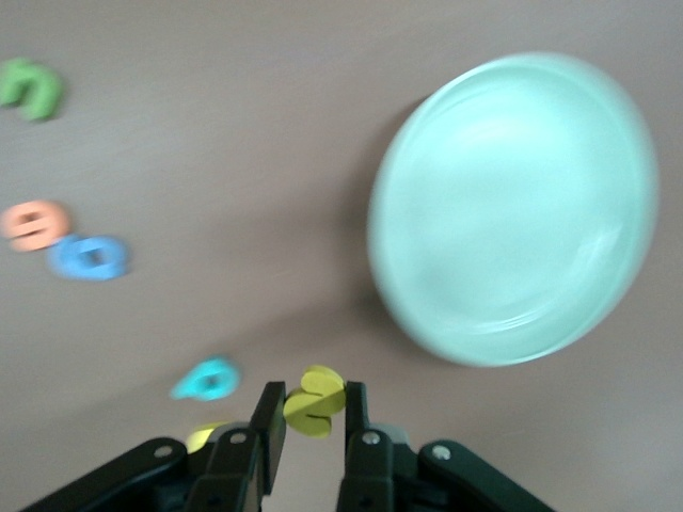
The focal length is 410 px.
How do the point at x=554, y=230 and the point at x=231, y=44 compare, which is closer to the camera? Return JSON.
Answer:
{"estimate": "point at x=231, y=44"}
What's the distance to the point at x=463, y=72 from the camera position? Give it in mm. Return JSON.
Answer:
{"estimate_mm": 267}
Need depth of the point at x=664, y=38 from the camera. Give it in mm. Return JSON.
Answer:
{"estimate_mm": 294}
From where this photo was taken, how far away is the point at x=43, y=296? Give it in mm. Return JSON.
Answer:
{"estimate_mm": 237}
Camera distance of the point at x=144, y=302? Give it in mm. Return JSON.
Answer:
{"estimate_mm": 250}
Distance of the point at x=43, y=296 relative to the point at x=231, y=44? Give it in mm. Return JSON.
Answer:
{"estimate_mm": 181}
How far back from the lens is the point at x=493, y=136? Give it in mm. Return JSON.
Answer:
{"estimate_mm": 272}
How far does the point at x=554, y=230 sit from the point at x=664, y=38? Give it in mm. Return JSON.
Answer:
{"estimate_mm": 158}
